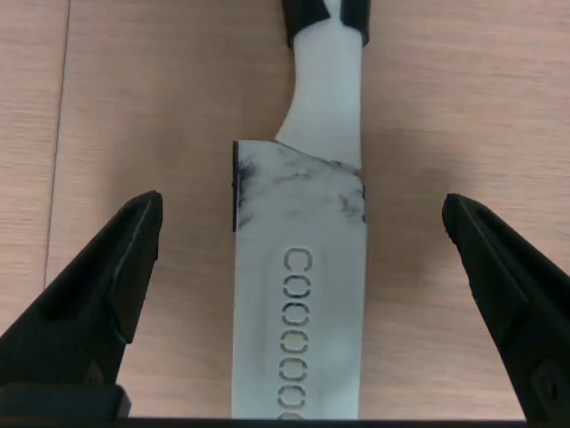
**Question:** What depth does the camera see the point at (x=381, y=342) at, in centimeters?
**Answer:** 14.8 centimetres.

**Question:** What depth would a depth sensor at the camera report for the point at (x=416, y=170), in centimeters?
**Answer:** 14.5 centimetres.

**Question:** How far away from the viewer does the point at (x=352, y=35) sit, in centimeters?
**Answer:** 12.8 centimetres.

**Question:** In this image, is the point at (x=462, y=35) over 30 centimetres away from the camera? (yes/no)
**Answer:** No.

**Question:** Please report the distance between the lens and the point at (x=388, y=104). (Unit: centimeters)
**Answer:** 14.3 centimetres.

